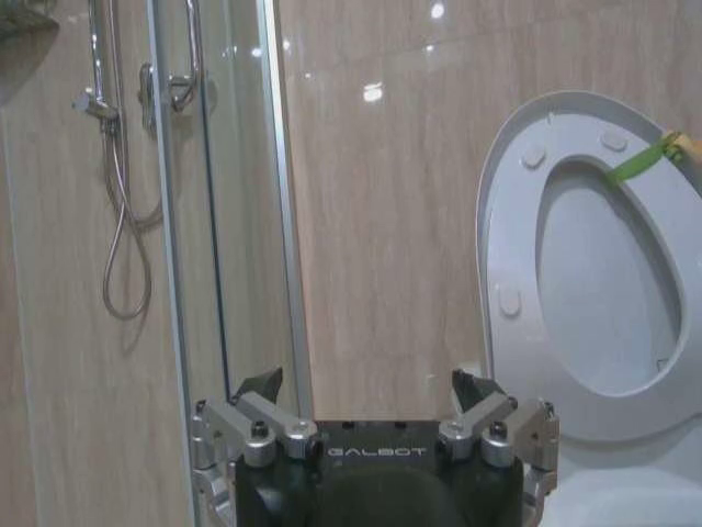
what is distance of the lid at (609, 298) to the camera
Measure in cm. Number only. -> 60.1
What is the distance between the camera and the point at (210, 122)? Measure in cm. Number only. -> 59.5
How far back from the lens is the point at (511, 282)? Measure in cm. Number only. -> 57.6
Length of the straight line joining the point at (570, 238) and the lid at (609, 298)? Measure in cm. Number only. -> 9.6
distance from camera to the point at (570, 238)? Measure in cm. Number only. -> 62.9
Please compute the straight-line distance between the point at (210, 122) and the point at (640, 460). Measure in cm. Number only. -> 75.3
